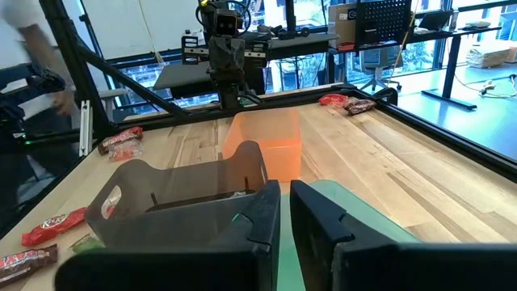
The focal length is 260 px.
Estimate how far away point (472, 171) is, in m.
0.386
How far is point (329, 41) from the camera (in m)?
1.117
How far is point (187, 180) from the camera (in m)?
0.399
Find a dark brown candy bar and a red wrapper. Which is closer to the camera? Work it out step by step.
Dark brown candy bar: pixel (20, 263), depth ≈ 30.2 cm
Red wrapper: pixel (56, 225), depth ≈ 36.1 cm
Compare the depths: 30.2 < 36.1
Closer to the camera: dark brown candy bar
